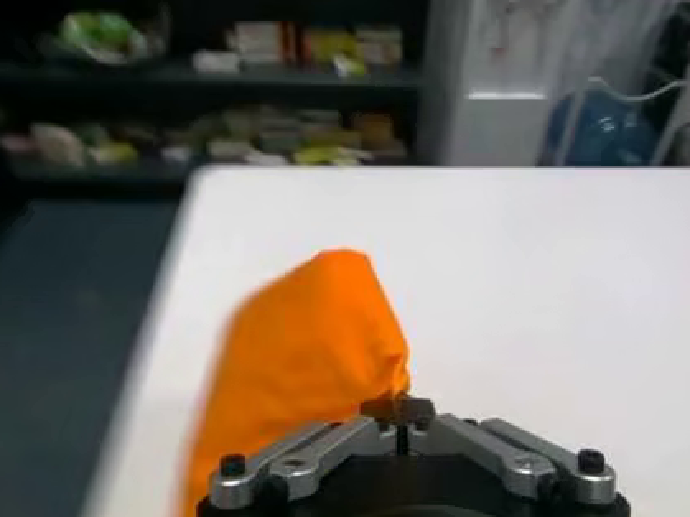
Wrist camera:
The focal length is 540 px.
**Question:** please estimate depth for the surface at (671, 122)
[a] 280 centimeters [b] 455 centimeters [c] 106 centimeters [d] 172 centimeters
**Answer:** [d]

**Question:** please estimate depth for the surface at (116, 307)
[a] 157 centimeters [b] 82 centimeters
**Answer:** [a]

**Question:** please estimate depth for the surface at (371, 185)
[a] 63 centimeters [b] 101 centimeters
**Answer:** [a]

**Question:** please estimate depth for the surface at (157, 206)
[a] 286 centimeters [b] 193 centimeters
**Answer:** [b]

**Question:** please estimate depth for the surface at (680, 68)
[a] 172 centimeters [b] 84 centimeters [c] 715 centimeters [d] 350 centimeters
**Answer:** [a]

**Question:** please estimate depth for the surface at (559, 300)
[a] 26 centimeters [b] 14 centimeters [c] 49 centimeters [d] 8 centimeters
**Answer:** [c]

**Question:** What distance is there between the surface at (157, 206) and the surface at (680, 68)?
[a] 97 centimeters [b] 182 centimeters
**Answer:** [b]

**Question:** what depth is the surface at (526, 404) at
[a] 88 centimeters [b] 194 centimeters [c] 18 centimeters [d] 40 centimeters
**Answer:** [d]

